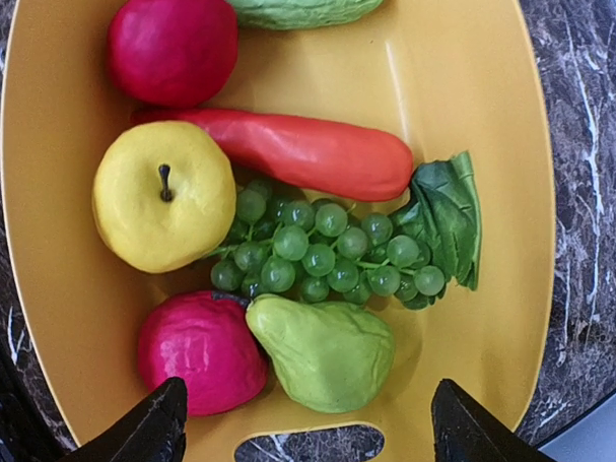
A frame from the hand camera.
Question: If the red ball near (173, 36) were removed, would the number of items to the right of the gripper, from the camera's view, go down?
Answer: no

Question: A scanner reads this picture one horizontal line at a time, beginning with the top line. Which of the red ball or the green pear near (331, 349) does it reach first?
Answer: the red ball

Question: If the gripper must move toward the red ball, should it shift right or left in the camera image?
Answer: left

Question: If the gripper ignored the item closer to the image's top edge, which of the green pear or the red ball would it pick?
Answer: the green pear

Question: If a scanner swept across the photo starting from its right edge, which would it reach first, the green pear or the yellow fruit near (157, 234)?
Answer: the green pear

Question: Suppose the robot wants the yellow fruit near (157, 234) to leave its view as fast as possible. Should it rotate the camera right or left?
Answer: right

